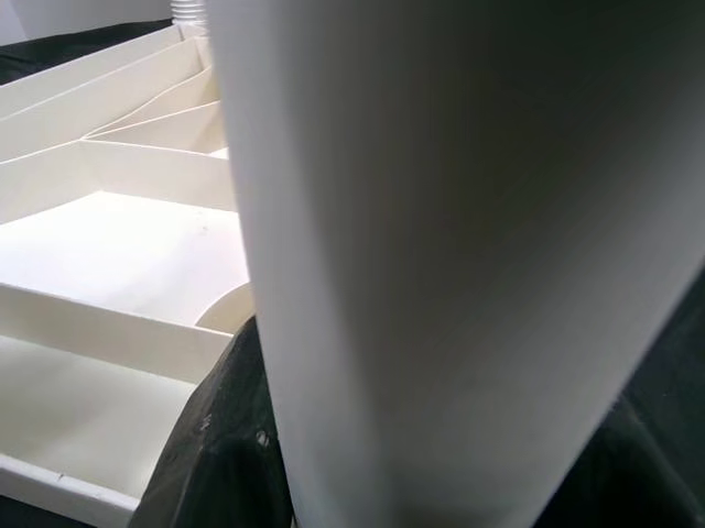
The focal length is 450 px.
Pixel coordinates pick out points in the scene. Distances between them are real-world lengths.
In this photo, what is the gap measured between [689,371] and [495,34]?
0.052 m

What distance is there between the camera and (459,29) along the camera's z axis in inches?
1.47

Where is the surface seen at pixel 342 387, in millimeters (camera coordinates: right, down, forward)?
(-1, 16, 58)

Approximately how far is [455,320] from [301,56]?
1.27 inches

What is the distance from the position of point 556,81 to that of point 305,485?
5.9 centimetres

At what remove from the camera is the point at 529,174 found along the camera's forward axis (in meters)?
0.042

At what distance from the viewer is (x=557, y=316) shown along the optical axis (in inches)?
1.98

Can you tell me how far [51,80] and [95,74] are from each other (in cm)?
3.1

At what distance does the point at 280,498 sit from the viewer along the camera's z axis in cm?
6.3

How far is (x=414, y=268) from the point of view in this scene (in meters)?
0.049

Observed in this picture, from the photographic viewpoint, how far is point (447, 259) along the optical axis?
4.7cm

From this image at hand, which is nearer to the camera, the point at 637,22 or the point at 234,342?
the point at 637,22

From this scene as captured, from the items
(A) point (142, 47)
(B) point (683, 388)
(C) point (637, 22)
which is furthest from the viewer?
(A) point (142, 47)

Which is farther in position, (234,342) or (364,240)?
(234,342)

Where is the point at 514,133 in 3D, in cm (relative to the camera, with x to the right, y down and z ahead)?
(1.5, -1.2, 4.1)

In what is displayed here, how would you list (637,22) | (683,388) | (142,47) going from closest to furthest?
1. (637,22)
2. (683,388)
3. (142,47)

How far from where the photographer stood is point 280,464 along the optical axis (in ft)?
0.204

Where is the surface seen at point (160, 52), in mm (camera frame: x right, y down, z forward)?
(-157, -173, 369)

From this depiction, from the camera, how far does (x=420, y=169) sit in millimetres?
43

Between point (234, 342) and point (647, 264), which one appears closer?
point (647, 264)

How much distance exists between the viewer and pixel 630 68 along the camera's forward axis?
0.037m

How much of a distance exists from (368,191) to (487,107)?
0.55 inches
